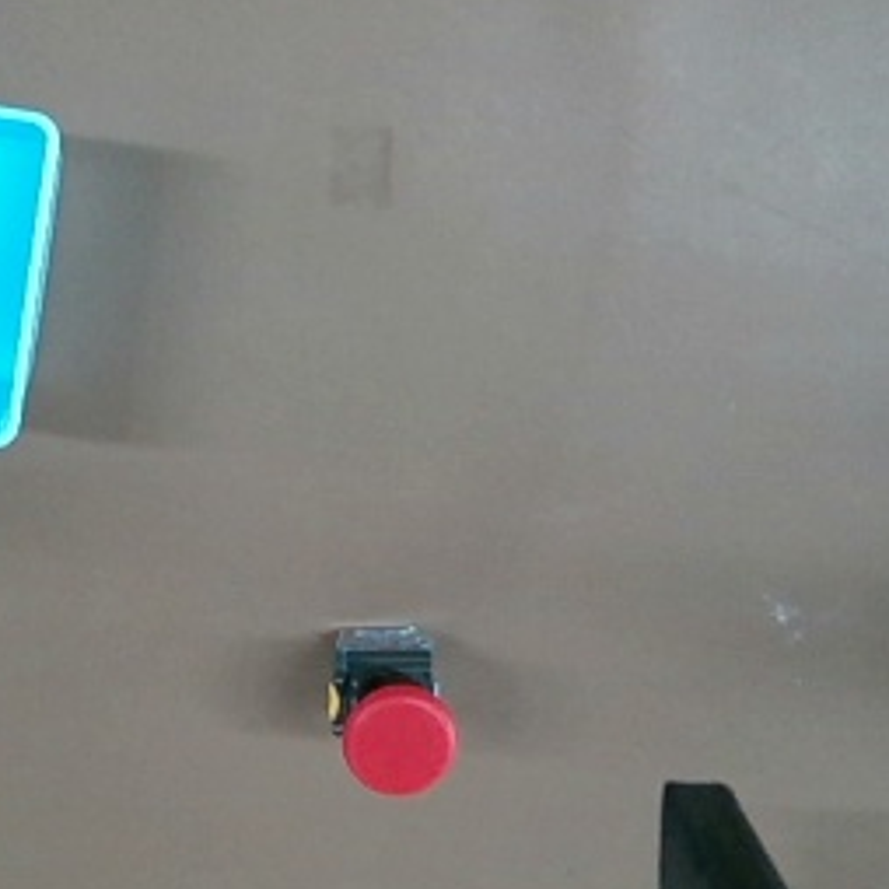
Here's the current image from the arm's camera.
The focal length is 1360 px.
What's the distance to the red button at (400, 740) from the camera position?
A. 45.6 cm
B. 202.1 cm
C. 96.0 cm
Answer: A
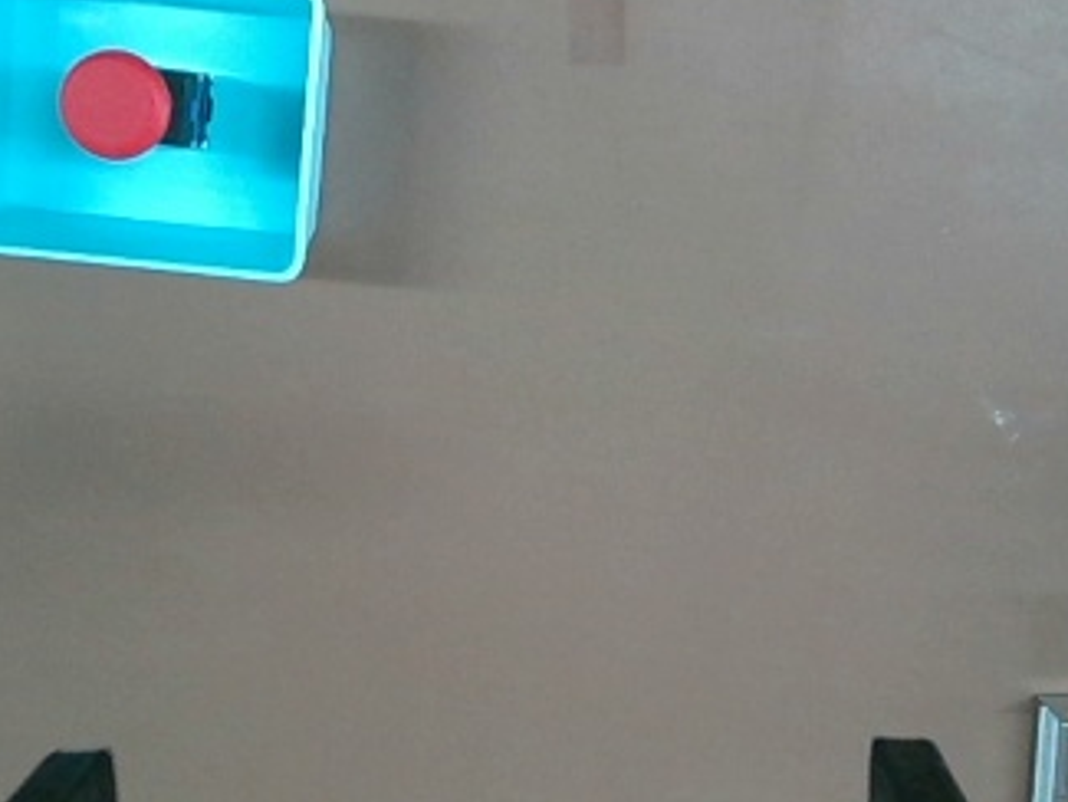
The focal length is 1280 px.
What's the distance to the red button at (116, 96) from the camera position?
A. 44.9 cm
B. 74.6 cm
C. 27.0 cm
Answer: A
